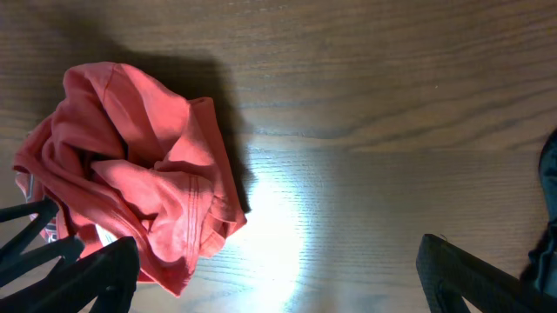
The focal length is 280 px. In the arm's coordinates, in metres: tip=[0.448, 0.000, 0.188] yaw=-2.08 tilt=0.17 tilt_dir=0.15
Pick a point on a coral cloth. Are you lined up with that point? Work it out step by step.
Coral cloth: pixel (123, 156)
Spot straight below the gripper: (298, 133)
Offset right in the picture: about -0.162 m
Offset up in the picture: about -0.017 m
Picture right, in the arm's axes = (cos(yaw), sin(yaw)) = (cos(-2.08), sin(-2.08)) = (-0.487, -0.873)
Picture up, in the arm's axes = (-sin(yaw), cos(yaw)) = (0.873, -0.487)
Move = offset right * picture right + offset up * picture up = -0.162 * (-0.487, -0.873) + (-0.017) * (0.873, -0.487) = (0.064, 0.150) m
Goal = tip + move = (0.448, 0.000) + (0.064, 0.150) = (0.512, 0.150) m
Length of the move = sqrt(0.064^2 + 0.150^2) = 0.163 m
Lined up (within 0.02 m)? 0.163 >= 0.02, so no
